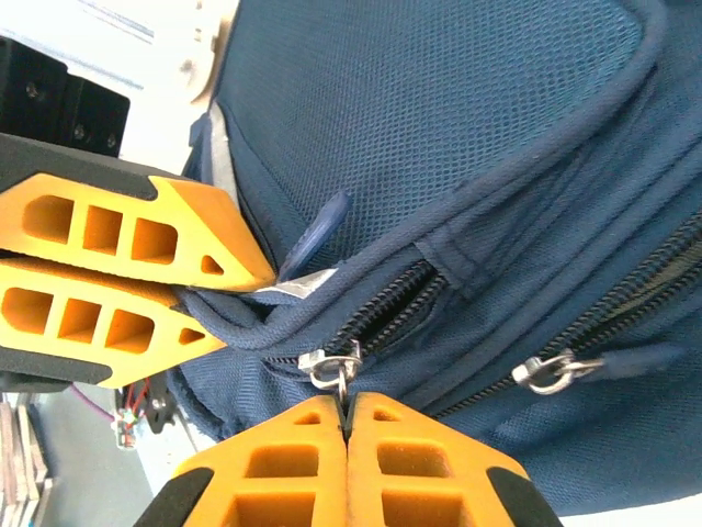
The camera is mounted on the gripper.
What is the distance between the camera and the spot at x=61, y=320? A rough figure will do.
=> 104 mm
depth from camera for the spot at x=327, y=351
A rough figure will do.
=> 96 mm
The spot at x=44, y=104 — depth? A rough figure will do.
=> 125 mm
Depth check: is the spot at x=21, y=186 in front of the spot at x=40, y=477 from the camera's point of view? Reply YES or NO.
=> YES
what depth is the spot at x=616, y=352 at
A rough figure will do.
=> 100 mm
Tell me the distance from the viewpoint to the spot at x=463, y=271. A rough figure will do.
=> 98 mm
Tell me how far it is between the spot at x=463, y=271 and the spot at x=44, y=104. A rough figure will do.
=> 128 mm
